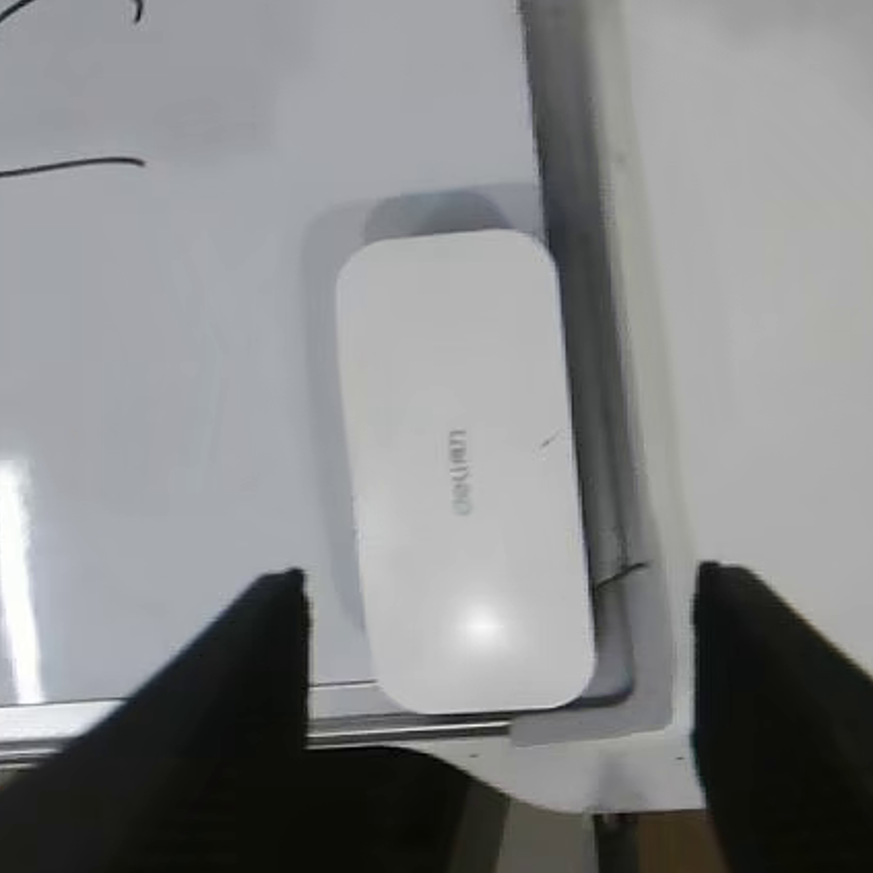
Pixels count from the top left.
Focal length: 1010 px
Looking at the gripper, is the board at pixel [871, 335] off to its left or its right? Return JSON.
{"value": "right"}
Given the gripper's current pointing direction, how far ahead of the fingertips is the eraser at pixel [459, 469], in millimetres? Return JSON.
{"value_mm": 143}
How much distance separates the camera from the board at pixel [871, 335], in millimetres? Return JSON.
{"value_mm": 302}
How far do the fingertips need to slide left or right to match up with the eraser at pixel [459, 469], in millimetres? Return JSON. Count left as positive.
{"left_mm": 7}
